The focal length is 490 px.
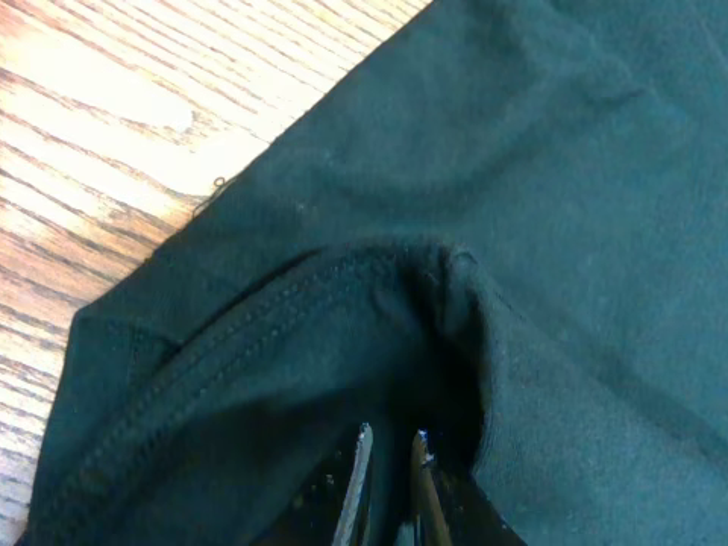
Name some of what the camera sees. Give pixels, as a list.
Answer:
- black cloth (410, 326)

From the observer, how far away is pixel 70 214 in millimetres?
137

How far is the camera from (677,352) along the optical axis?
167 millimetres

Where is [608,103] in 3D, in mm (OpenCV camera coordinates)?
(85, -59, 165)

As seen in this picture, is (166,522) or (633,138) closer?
(166,522)

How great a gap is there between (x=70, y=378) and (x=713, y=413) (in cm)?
20.8

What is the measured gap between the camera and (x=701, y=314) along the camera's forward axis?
16.9cm

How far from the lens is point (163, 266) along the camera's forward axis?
0.137 metres

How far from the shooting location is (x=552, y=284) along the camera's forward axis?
0.158m

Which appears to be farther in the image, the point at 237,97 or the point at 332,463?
the point at 237,97

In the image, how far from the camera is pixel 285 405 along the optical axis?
0.135 meters

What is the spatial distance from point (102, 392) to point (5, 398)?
23mm

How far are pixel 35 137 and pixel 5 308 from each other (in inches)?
1.83

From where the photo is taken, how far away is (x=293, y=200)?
143 millimetres

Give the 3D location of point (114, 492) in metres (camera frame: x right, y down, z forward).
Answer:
(-0.062, 0.055, 0.126)

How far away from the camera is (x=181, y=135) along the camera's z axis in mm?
146

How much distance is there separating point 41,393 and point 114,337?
0.023 meters

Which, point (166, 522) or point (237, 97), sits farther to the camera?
point (237, 97)
